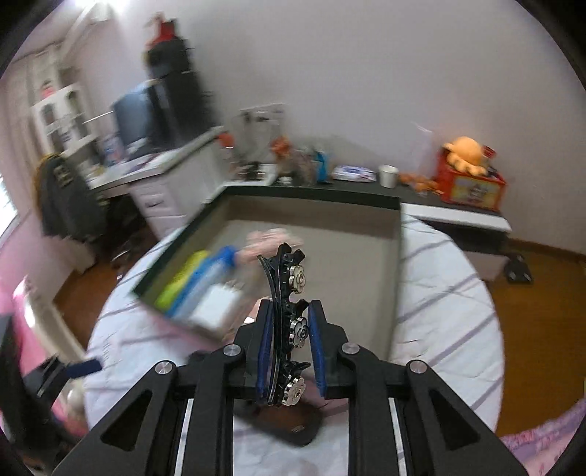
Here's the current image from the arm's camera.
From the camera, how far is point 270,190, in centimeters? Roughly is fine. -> 33 centimeters
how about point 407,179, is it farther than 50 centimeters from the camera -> yep
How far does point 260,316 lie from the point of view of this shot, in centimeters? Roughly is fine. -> 10 centimeters
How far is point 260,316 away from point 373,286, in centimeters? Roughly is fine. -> 18 centimeters
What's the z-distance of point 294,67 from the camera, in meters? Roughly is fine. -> 0.80 meters
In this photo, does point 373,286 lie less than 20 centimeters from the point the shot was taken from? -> nope
